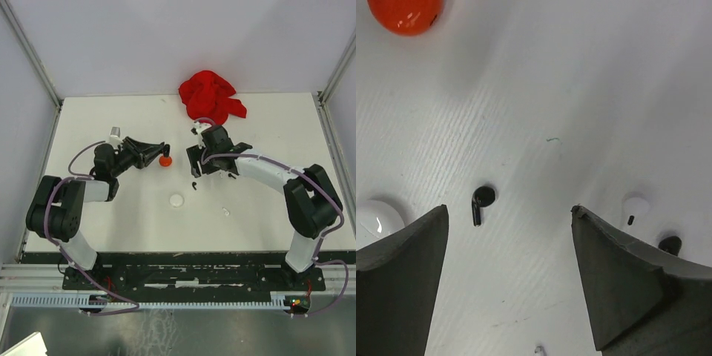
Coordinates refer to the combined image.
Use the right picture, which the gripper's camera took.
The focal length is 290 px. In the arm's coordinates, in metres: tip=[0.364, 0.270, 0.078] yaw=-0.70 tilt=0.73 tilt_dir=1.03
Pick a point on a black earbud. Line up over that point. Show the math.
Black earbud: pixel (481, 202)
Spot straight below the gripper: (522, 186)
Error right in the picture ≈ -0.029 m
Error up in the picture ≈ -0.010 m
Picture right, in the arm's axes = (cos(yaw), sin(yaw)) = (cos(-0.70), sin(-0.70)) = (0.765, -0.644)
Picture up, in the arm's axes = (-sin(yaw), cos(yaw)) = (0.644, 0.765)
Move = error right · picture right + error up · picture up = -0.029 · (0.765, -0.644) + (-0.010) · (0.644, 0.765) = (-0.029, 0.011) m
New position = tip + move = (0.364, 0.270) + (-0.029, 0.011) = (0.335, 0.281) m
Distance to move = √((-0.029)² + 0.011²) = 0.031 m
Lined up already (within 0.02 m)? 0.031 ≥ 0.02, so no
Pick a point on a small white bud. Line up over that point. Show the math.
Small white bud: pixel (635, 207)
Spot straight below the gripper: (522, 186)
Error right in the picture ≈ 0.079 m
Error up in the picture ≈ -0.012 m
Picture right, in the arm's axes = (cos(yaw), sin(yaw)) = (cos(-0.70), sin(-0.70)) = (0.765, -0.644)
Picture up, in the arm's axes = (-sin(yaw), cos(yaw)) = (0.644, 0.765)
Move = error right · picture right + error up · picture up = 0.079 · (0.765, -0.644) + (-0.012) · (0.644, 0.765) = (0.053, -0.060) m
New position = tip + move = (0.364, 0.270) + (0.053, -0.060) = (0.417, 0.210) m
Distance to move = √(0.053² + (-0.060)²) = 0.080 m
Lined up already (within 0.02 m)? 0.080 ≥ 0.02, so no
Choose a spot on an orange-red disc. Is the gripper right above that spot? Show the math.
Orange-red disc: pixel (406, 13)
Spot straight below the gripper: (522, 186)
Error right in the picture ≈ -0.073 m
Error up in the picture ≈ 0.114 m
Picture right, in the arm's axes = (cos(yaw), sin(yaw)) = (cos(-0.70), sin(-0.70)) = (0.765, -0.644)
Picture up, in the arm's axes = (-sin(yaw), cos(yaw)) = (0.644, 0.765)
Move = error right · picture right + error up · picture up = -0.073 · (0.765, -0.644) + 0.114 · (0.644, 0.765) = (0.018, 0.134) m
New position = tip + move = (0.364, 0.270) + (0.018, 0.134) = (0.382, 0.404) m
Distance to move = √(0.018² + 0.134²) = 0.135 m
Lined up (within 0.02 m)? 0.135 ≥ 0.02, so no
